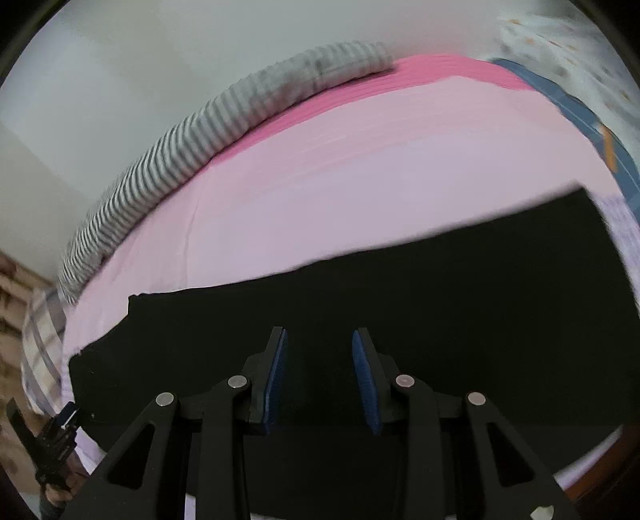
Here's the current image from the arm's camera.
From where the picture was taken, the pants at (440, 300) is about 15 cm away.
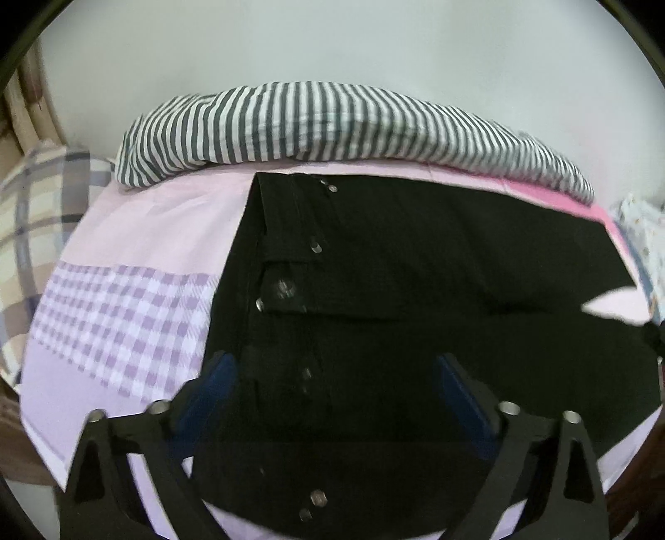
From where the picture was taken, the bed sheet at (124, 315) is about 21 cm away.
